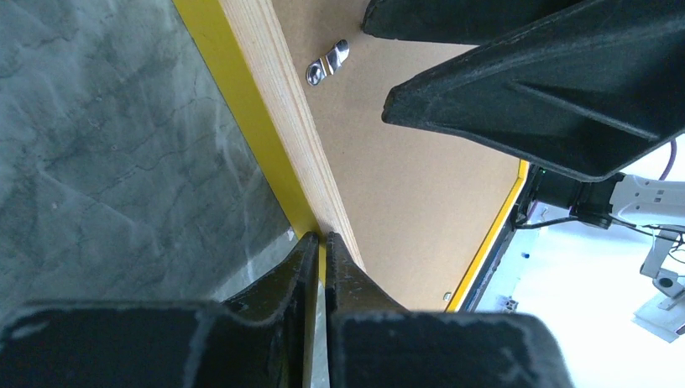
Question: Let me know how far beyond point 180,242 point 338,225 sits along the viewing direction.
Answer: Close to 34 millimeters.

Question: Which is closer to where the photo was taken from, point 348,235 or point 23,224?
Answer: Pretty sure it's point 23,224.

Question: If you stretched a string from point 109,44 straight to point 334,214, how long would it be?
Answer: Looks like 91 millimeters.

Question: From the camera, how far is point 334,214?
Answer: 145 millimeters from the camera.

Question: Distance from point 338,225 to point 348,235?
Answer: ~10 millimeters

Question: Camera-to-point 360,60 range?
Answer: Close to 157 millimeters.

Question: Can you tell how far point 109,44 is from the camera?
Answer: Close to 84 millimeters.

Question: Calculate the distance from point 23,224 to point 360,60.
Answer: Roughly 128 millimeters in a straight line.

